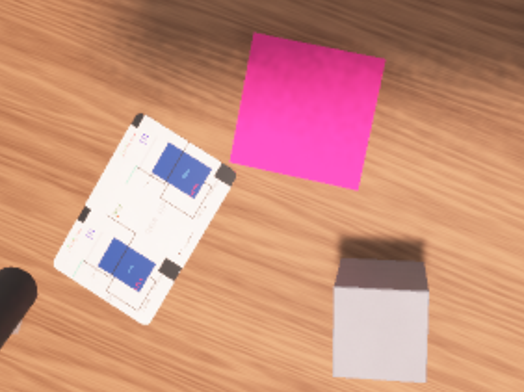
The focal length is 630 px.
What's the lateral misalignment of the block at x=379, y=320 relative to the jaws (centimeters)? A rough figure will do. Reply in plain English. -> Seen from the wrist camera, the block at x=379, y=320 is offset from the fingertips by 3 cm right.
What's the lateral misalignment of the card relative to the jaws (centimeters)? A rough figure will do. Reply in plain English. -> Seen from the wrist camera, the card is offset from the fingertips by 8 cm left.
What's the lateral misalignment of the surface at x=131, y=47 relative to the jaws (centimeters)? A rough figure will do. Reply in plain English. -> Seen from the wrist camera, the surface at x=131, y=47 is offset from the fingertips by 8 cm left.
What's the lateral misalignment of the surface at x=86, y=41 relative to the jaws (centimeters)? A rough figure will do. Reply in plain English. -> Seen from the wrist camera, the surface at x=86, y=41 is offset from the fingertips by 10 cm left.
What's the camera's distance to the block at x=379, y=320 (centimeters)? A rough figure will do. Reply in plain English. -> The z-distance from the camera to the block at x=379, y=320 is 24 cm.
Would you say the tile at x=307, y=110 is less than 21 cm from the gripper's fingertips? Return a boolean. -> True
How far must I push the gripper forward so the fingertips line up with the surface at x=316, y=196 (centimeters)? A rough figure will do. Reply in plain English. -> The approach-axis offset between the TCP and the surface at x=316, y=196 is 14 cm.
